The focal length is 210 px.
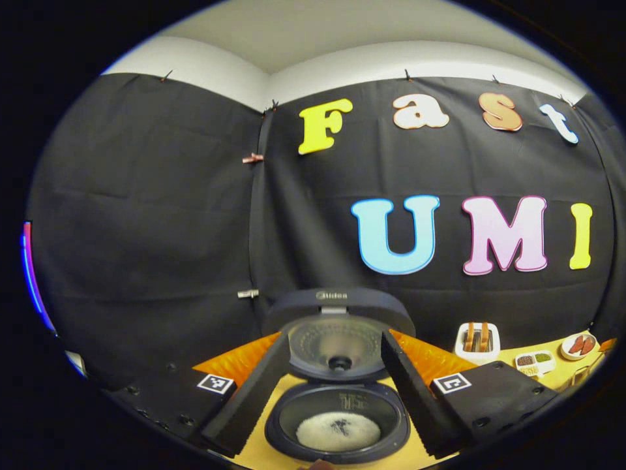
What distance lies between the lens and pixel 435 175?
0.64 metres

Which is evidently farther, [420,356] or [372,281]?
[372,281]

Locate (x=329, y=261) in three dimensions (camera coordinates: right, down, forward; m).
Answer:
(0.067, 0.123, 0.847)

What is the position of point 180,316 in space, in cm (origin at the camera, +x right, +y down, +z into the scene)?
(-53.2, 35.1, 64.3)

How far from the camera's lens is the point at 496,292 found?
0.49 metres

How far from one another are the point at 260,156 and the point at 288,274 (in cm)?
72.8

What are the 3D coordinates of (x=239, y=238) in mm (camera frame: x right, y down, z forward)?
(-353, 18, 958)

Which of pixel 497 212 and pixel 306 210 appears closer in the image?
pixel 497 212

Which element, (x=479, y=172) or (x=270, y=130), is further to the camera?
(x=270, y=130)

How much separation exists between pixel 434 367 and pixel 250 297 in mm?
997

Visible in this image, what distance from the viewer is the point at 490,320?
478 millimetres

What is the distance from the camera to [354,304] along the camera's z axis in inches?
8.49

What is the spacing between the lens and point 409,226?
0.69 meters

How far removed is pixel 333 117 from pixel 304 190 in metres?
0.45

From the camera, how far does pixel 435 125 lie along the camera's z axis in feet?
2.02

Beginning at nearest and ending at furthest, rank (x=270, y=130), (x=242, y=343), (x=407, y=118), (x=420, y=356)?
(x=420, y=356) → (x=407, y=118) → (x=242, y=343) → (x=270, y=130)

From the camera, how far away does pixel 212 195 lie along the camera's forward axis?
0.84 metres

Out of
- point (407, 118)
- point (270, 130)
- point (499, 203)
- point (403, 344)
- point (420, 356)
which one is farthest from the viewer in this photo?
point (270, 130)

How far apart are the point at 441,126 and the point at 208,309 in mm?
1277

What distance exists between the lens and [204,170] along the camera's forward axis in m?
0.80

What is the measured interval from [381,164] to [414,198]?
0.676 ft

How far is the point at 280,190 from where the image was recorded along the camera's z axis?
1.00 meters

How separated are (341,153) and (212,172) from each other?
591 millimetres
